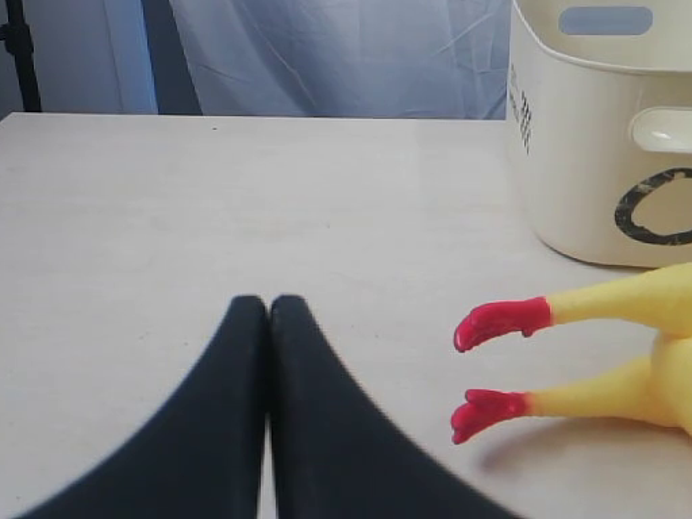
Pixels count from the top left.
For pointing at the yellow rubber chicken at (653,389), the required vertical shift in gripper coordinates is down.
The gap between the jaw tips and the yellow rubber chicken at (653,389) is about 278 mm.
